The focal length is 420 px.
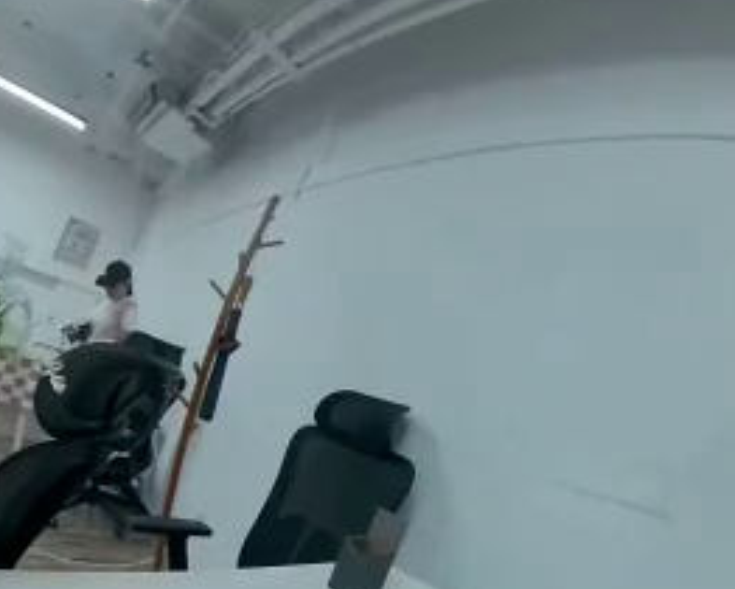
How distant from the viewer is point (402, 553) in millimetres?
1074

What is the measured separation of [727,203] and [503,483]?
96.4cm

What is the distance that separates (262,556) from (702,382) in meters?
1.311

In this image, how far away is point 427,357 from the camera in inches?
52.62

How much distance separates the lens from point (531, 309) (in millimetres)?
1142

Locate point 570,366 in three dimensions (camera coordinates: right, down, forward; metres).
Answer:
(0.503, 0.160, 0.976)

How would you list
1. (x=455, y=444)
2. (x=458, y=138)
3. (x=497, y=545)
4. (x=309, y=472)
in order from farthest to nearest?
(x=458, y=138) → (x=309, y=472) → (x=455, y=444) → (x=497, y=545)

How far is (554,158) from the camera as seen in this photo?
136.9cm

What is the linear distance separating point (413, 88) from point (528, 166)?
3.702ft

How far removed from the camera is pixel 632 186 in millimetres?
1107

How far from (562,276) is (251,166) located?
293.3cm

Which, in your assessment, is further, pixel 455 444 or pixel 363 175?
pixel 363 175

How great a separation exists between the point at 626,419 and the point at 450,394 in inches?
20.86

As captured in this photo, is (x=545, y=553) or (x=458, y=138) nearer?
(x=545, y=553)

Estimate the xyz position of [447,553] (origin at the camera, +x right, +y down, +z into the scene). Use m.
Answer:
(0.179, 0.681, 0.972)

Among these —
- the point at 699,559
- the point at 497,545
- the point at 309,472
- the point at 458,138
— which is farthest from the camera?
the point at 458,138

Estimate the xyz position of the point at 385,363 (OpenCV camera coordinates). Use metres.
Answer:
(0.057, 0.229, 1.463)

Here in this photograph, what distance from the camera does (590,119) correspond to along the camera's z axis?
4.437 ft

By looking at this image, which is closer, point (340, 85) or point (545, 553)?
point (545, 553)

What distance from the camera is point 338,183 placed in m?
2.321

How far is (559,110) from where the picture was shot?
147.3cm

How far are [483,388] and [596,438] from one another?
364 millimetres

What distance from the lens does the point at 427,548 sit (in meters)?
1.024
